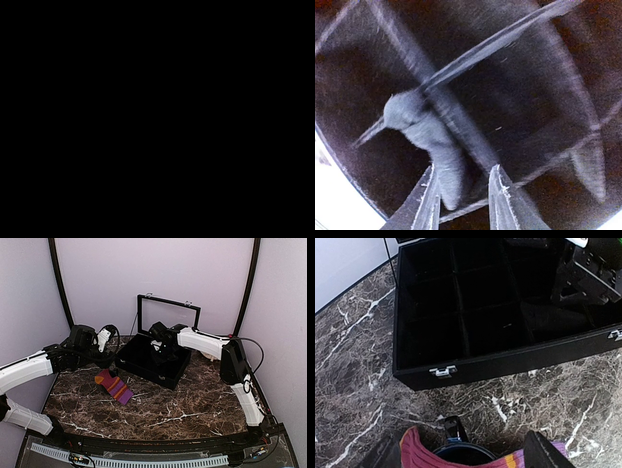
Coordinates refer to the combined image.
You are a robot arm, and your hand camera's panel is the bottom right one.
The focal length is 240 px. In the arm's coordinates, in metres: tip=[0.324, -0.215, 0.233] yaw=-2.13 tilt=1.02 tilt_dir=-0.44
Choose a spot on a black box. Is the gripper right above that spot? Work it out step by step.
Black box: pixel (518, 357)
Going straight down, the gripper lands at: (489, 452)
Offset right in the picture ≈ 0.039 m
Offset up in the picture ≈ 0.107 m
Picture right, in the arm's axes = (cos(yaw), sin(yaw)) = (cos(-2.13), sin(-2.13)) = (-0.531, -0.848)
Picture up, in the arm's axes = (-sin(yaw), cos(yaw)) = (0.848, -0.531)
Move = offset right * picture right + offset up * picture up = 0.039 * (-0.531, -0.848) + 0.107 * (0.848, -0.531) = (0.070, -0.090) m
Goal = tip + move = (0.324, -0.215) + (0.070, -0.090) = (0.394, -0.305) m
Length of the move = sqrt(0.070^2 + (-0.090)^2) = 0.114 m
Lined up (within 0.02 m)? 0.114 >= 0.02, so no
